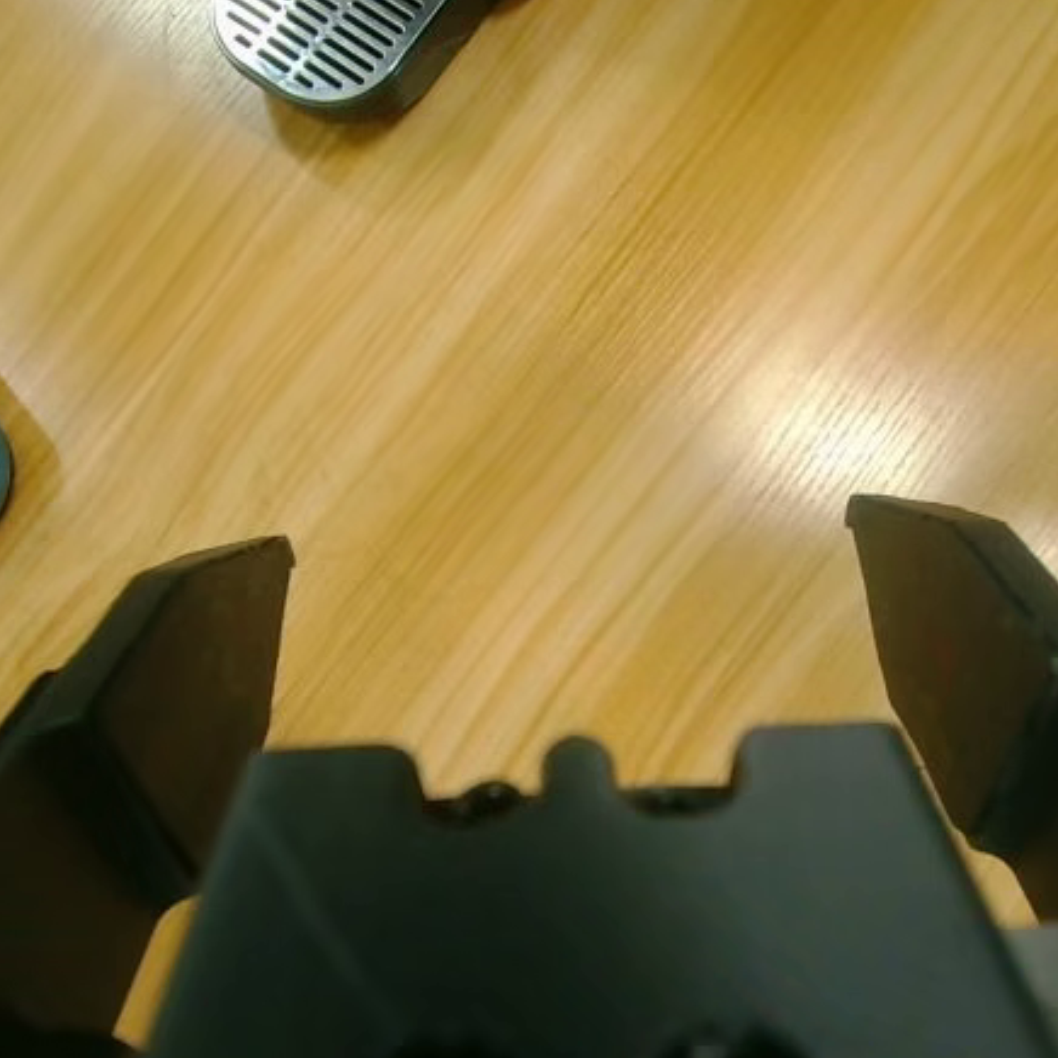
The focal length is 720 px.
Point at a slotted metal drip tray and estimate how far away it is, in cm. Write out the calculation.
Position in the image: (319, 30)
Endpoints: (217, 31), (421, 31)
Span in the image = 421 - 217 = 204 px
Actual span ≈ 7.9 cm
Distance = focal length · actual span / span in the image = 720 · 7.9 / 204 = 27.9 cm
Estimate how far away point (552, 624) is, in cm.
28.0
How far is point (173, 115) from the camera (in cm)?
29.8
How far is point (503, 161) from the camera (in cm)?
29.0
